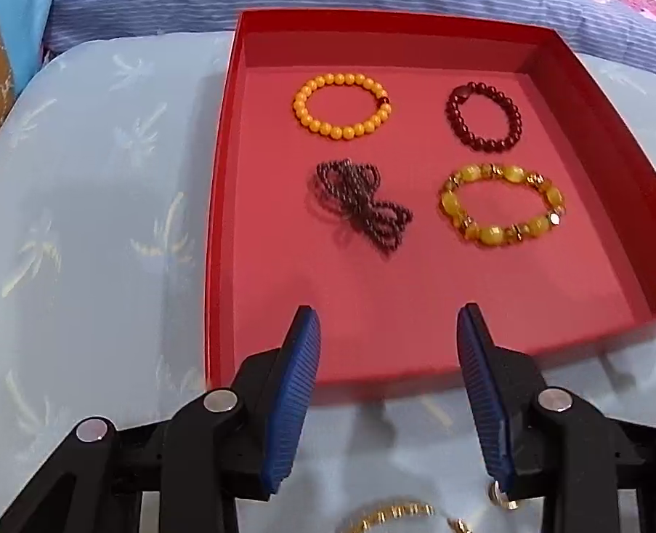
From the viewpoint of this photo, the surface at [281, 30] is 27.6 cm away.
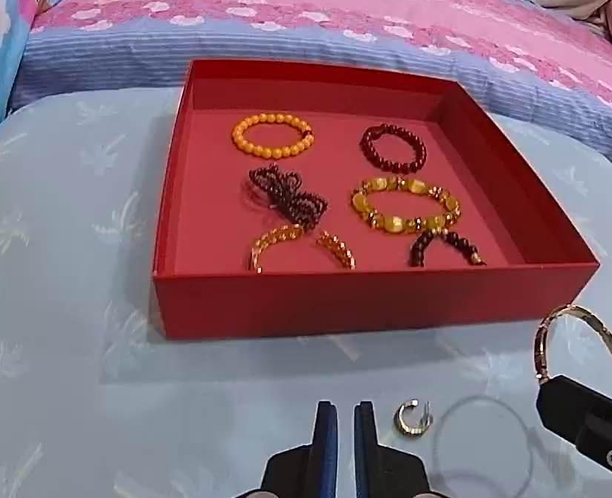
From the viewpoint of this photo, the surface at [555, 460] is 19.3 cm away.
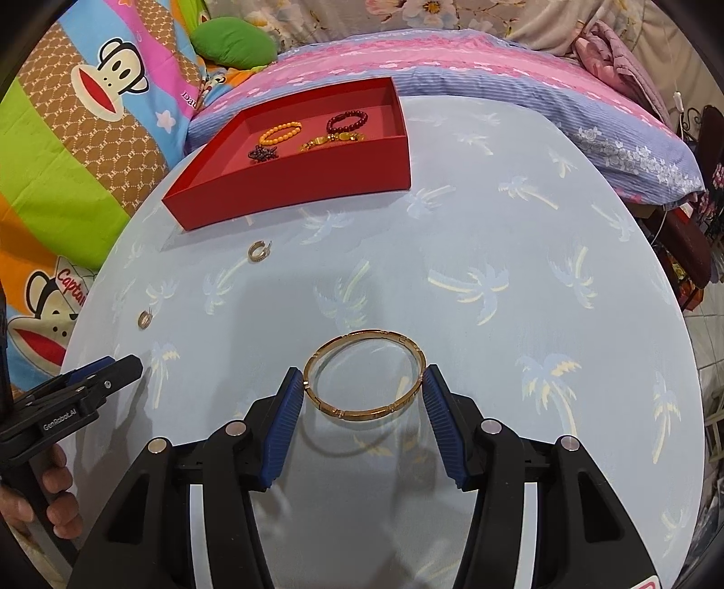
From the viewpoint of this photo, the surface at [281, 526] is 10.9 cm away.
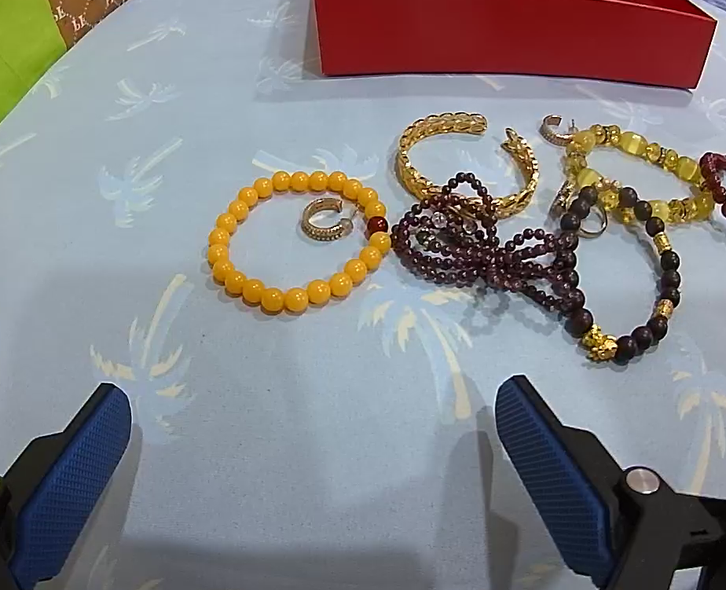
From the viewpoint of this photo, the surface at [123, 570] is 10.2 cm away.
